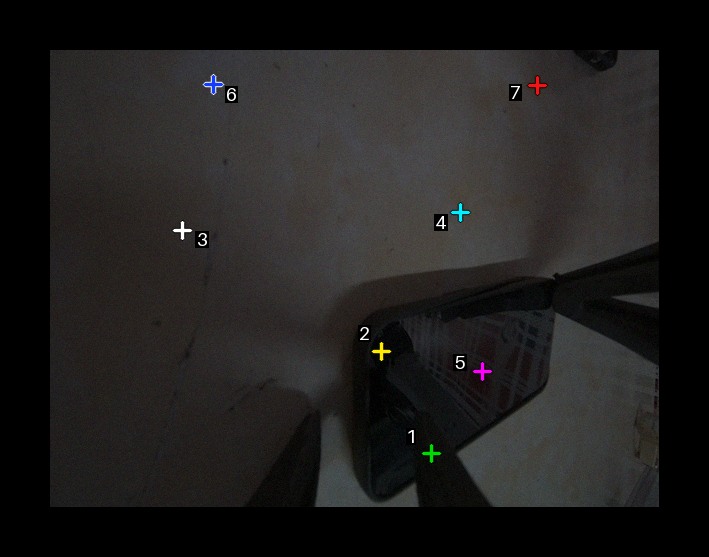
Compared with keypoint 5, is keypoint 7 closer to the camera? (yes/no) No.
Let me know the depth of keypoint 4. 134 mm.
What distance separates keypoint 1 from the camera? 72 mm.
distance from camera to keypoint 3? 76 mm.
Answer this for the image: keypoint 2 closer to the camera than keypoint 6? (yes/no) No.
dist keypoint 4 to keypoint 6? 112 mm.
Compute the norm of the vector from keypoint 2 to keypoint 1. 36 mm.
